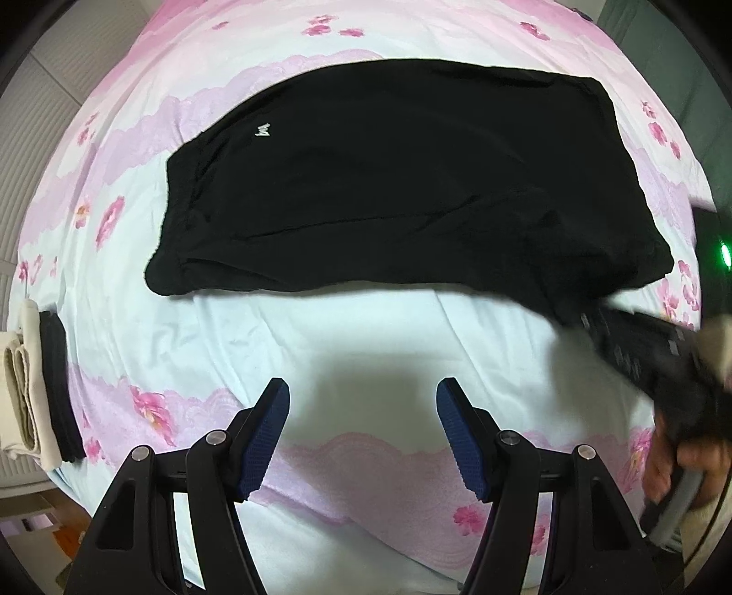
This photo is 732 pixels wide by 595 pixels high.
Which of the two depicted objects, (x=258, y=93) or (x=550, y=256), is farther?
(x=258, y=93)

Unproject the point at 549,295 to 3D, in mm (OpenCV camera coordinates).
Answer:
(135, -11, 173)

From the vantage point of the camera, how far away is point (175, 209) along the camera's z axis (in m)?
0.213

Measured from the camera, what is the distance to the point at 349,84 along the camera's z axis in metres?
0.209

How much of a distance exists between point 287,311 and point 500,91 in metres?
0.306

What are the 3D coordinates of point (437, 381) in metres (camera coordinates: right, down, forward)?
(0.054, 0.051, 0.194)

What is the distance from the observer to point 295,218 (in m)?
0.189

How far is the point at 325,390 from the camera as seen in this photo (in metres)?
0.199

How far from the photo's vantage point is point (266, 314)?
20.5 centimetres

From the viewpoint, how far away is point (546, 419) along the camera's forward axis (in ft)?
0.607

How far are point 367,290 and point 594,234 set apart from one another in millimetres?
207

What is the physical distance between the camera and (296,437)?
0.654 ft

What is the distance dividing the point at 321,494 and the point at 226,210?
243mm

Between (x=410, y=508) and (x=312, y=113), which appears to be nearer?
(x=410, y=508)

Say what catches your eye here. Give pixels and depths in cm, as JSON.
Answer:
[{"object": "small white logo", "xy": [264, 132], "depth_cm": 20.7}, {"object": "bed", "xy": [366, 330], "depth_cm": 19.9}]

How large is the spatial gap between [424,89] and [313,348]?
0.884 feet

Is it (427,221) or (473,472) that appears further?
(427,221)

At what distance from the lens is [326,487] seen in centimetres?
19.3
